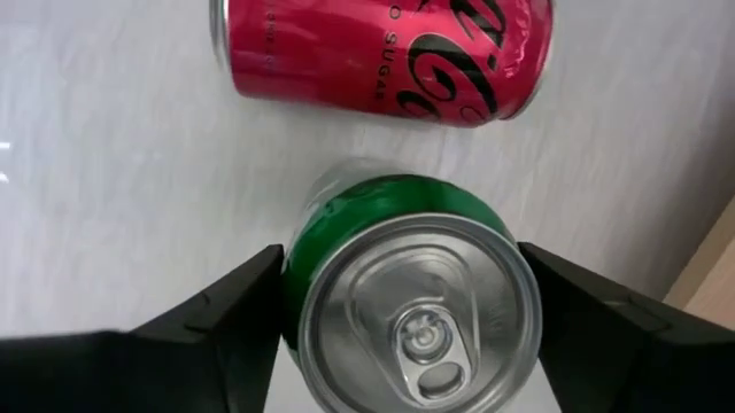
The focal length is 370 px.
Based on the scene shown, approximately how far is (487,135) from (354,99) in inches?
3.53

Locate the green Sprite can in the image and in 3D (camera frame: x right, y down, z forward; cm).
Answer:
(414, 304), at (1.0, 2.1, 7.9)

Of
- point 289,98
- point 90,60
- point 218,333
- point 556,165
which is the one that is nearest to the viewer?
point 218,333

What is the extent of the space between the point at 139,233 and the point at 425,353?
0.17m

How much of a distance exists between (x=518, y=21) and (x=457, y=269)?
0.322 feet

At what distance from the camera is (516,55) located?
0.439ft

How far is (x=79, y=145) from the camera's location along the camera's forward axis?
0.18 metres

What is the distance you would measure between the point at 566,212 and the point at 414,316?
0.17 m

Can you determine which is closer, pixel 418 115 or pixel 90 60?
pixel 418 115

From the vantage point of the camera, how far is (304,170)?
193mm

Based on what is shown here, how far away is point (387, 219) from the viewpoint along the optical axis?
78 mm

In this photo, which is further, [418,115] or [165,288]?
[165,288]

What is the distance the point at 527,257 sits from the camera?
0.10 metres

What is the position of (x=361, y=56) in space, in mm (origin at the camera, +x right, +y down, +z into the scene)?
(-1, -52, 131)

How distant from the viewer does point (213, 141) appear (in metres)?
0.18

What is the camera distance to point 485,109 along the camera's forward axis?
14.6 cm

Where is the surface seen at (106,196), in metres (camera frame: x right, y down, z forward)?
(-0.128, -0.005, 0.184)

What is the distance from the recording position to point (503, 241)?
0.08m
